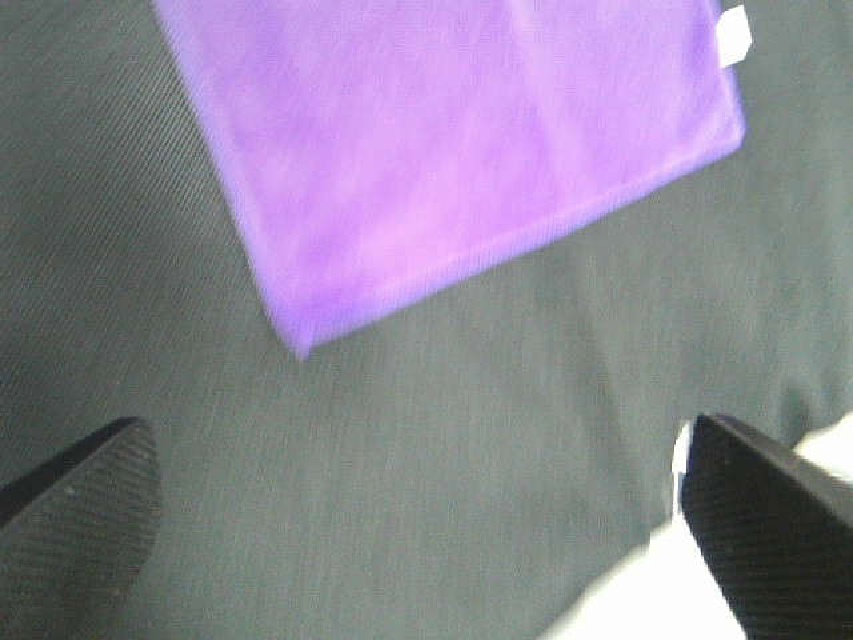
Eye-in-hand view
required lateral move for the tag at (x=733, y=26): right
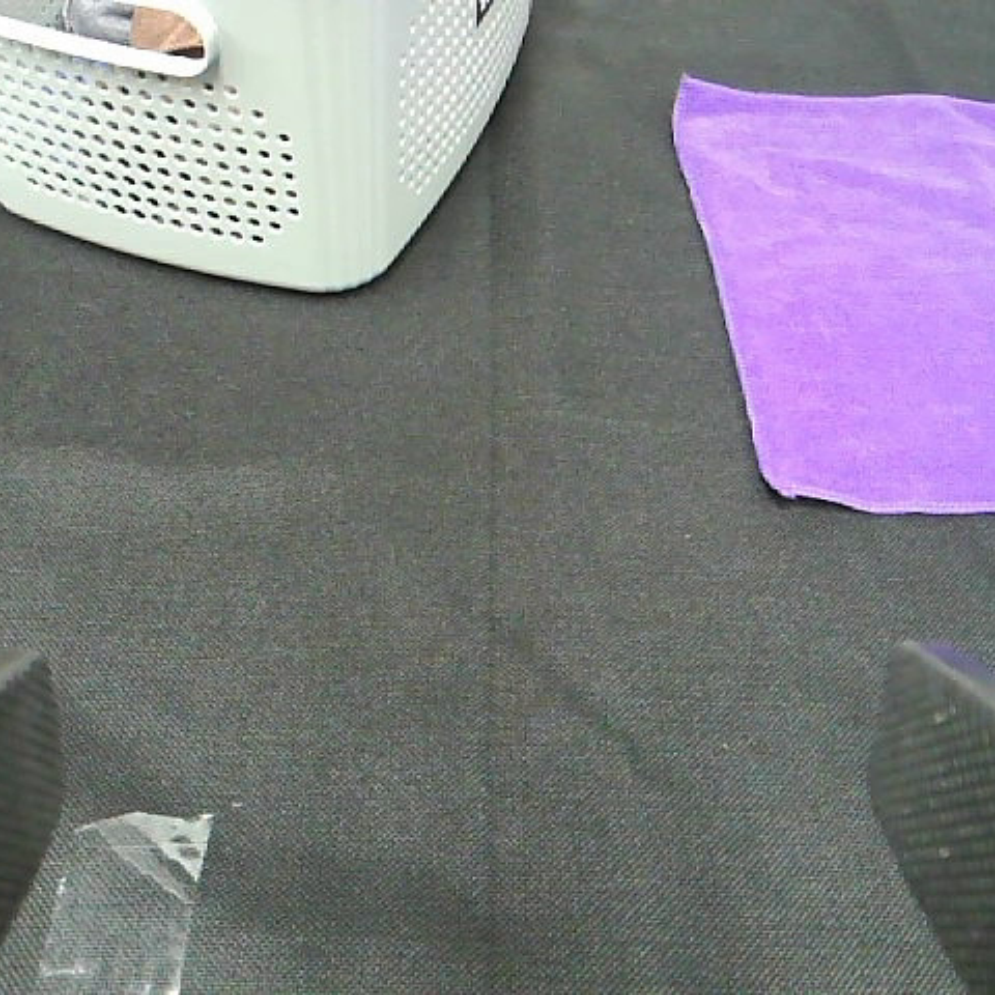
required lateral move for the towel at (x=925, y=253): right
